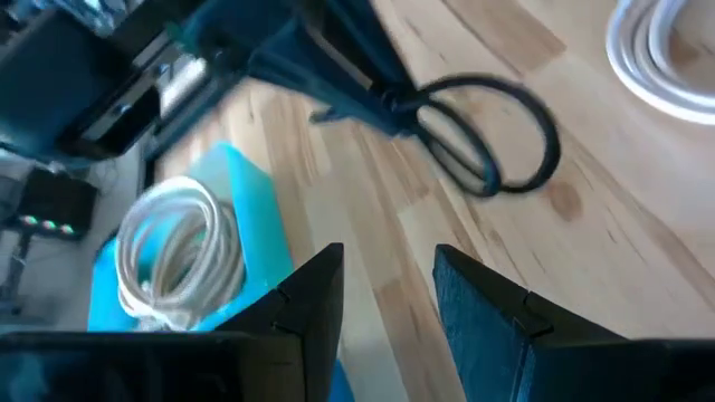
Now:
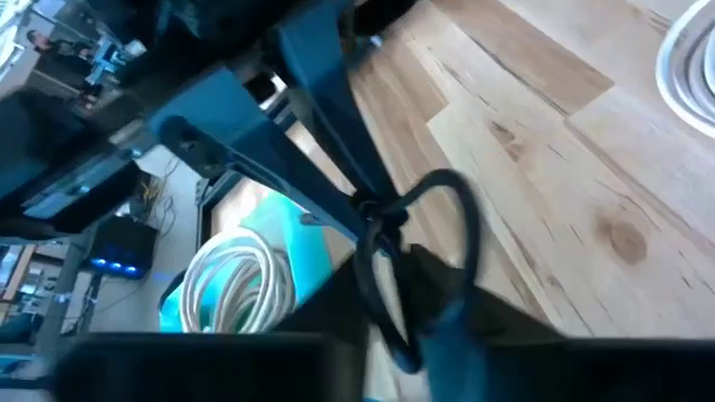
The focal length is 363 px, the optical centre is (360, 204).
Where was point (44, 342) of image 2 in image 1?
out of view
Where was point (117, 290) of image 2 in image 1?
[51, 251]
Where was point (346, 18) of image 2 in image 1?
moved
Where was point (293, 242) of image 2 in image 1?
[241, 195]
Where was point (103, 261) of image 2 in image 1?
[33, 219]
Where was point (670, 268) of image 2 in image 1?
[599, 224]
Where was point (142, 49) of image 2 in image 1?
moved
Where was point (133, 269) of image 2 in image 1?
[69, 228]
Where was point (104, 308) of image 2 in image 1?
[35, 270]
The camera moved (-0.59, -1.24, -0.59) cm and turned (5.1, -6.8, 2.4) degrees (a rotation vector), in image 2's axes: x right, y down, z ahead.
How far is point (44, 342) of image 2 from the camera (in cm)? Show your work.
In image 1: out of view, so can't triangulate
Depth by eye ≈ 261.2 cm
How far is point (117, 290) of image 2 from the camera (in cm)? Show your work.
In image 1: (51, 251)
Lens distortion: small
Corrected for the turn = (51, 251) rotated by (-5.1, 6.8, -2.4) degrees = (117, 290)
Shift in x = 117 - 117 = 0 px, too small to triangulate
Depth by eye ≈ 325.6 cm
